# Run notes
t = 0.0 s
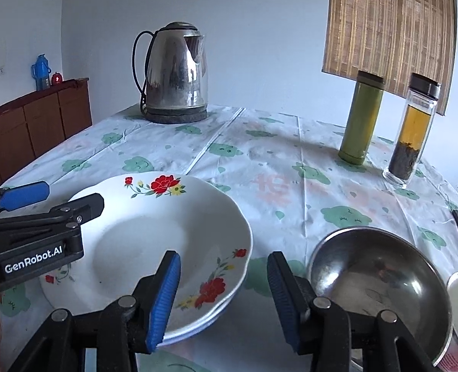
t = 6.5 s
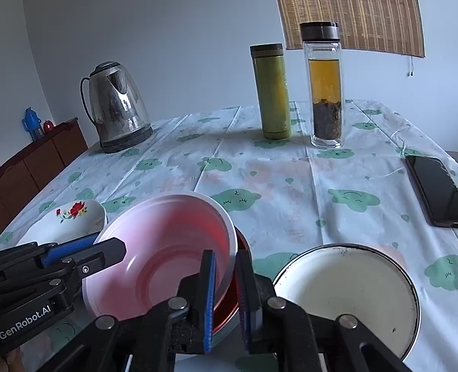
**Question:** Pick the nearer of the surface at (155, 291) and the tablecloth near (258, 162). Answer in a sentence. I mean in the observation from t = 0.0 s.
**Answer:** Weighing the surface at (155, 291) against the tablecloth near (258, 162) for camera distance, the nearer is the surface at (155, 291).

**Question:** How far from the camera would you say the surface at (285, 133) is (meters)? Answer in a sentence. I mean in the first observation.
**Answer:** From the lens, the surface at (285, 133) is about 0.521 m away.

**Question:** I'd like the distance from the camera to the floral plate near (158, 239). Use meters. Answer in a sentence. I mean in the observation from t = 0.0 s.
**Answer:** From where the picture was taken, the floral plate near (158, 239) is about 0.202 m away.

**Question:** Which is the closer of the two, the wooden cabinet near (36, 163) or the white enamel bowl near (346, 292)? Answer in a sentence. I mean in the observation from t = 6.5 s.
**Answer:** The nearer to the camera, of the wooden cabinet near (36, 163) and the white enamel bowl near (346, 292), is the white enamel bowl.

